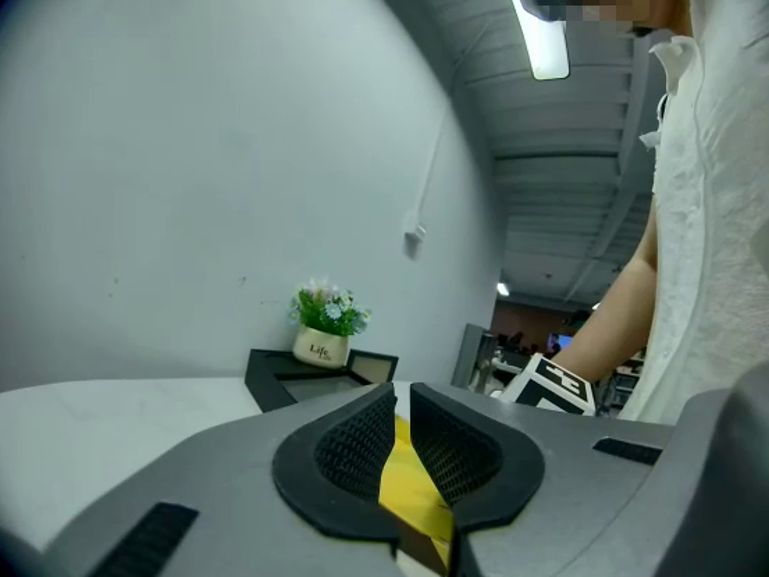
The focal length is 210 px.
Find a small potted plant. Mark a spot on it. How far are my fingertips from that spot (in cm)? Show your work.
Where the fingertips would meet: pixel (412, 378), depth ≈ 11.0 cm
Small potted plant: pixel (327, 316), depth ≈ 42.8 cm
Ahead = object depth - fingertip depth = 42.8 - 11.0 = 31.8 cm
Right of the fingertips ≈ -15.6 cm
Down from the fingertips ≈ 1.9 cm
Straight-line distance = √(ahead² + right² + down²) = √(31.8² + (-15.6)² + 1.9²) = 35.5 cm
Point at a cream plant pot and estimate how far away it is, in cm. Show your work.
Location: (314, 348)
Opposite edges: (294, 341), (347, 356)
Size in pixels = √((347 - 294)² + (356 - 341)²) = 55 px
True size ≈ 12.2 cm
Depth = focal length · true size / size in pixels = 210 · 12.2 / 55 = 46.6 cm
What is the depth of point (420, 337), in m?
1.04
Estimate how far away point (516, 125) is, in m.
1.29
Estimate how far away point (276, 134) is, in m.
0.38
